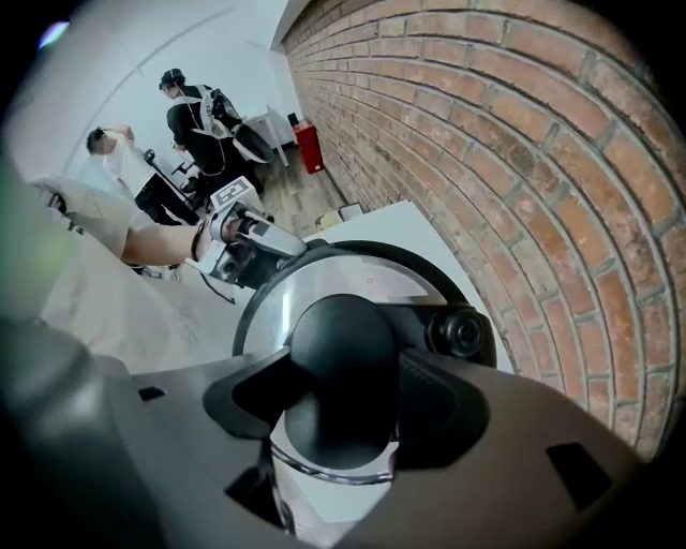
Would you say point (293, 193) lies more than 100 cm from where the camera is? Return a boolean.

true

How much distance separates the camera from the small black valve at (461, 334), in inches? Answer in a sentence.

The z-distance from the camera to the small black valve at (461, 334) is 3.9 in.

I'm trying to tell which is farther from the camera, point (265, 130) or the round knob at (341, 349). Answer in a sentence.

Of point (265, 130) and the round knob at (341, 349), the more remote from the camera is point (265, 130).

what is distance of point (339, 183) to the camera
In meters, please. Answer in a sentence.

The distance between the lens and point (339, 183) is 1.408 m.

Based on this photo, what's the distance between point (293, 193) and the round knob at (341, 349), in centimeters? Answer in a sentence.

The 3D distance between point (293, 193) and the round knob at (341, 349) comes to 195.1 cm.

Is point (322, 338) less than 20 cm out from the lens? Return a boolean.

true

